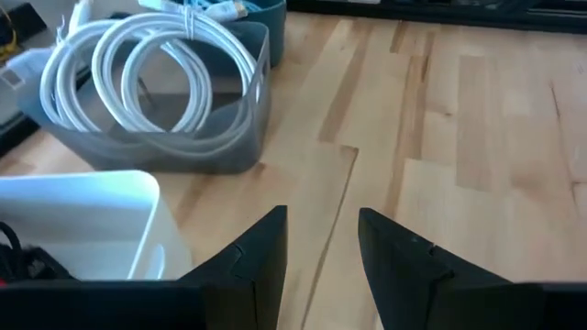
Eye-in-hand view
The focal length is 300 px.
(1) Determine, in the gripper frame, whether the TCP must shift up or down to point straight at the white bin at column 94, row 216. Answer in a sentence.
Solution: To aim directly at the white bin at column 94, row 216, the end effector must shift, in its own frame, down.
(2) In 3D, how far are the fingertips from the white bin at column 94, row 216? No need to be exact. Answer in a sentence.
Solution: Distance from the claw tips to the white bin at column 94, row 216 is estimated at 0.19 meters.
